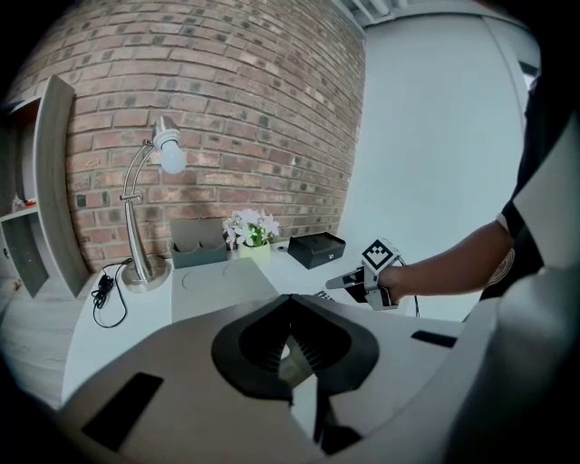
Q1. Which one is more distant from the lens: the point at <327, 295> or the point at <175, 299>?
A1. the point at <327, 295>

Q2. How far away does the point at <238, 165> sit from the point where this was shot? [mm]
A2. roughly 453 mm

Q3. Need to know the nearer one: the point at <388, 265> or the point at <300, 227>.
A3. the point at <388, 265>

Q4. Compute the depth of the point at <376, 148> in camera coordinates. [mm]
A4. roughly 728 mm

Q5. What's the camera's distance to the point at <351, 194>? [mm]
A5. roughly 920 mm

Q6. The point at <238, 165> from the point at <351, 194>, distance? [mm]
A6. roughly 787 mm

